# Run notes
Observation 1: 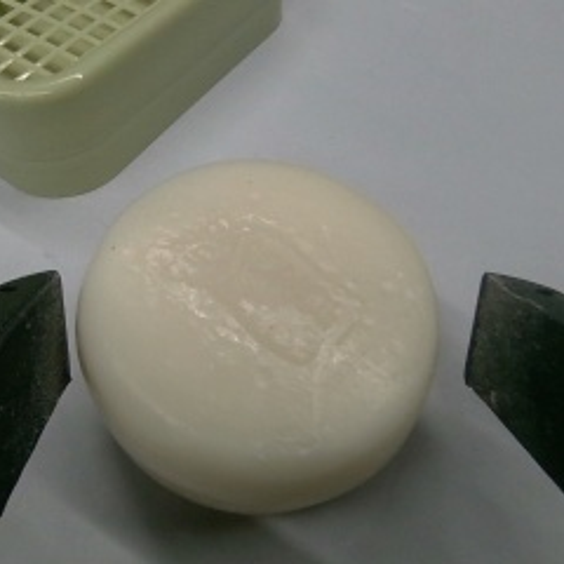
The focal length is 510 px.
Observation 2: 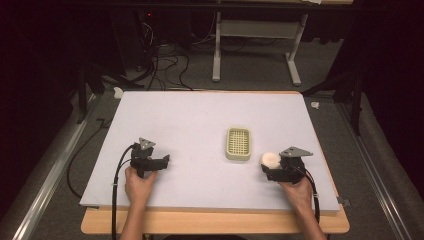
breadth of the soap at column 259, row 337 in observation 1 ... 6.1 cm
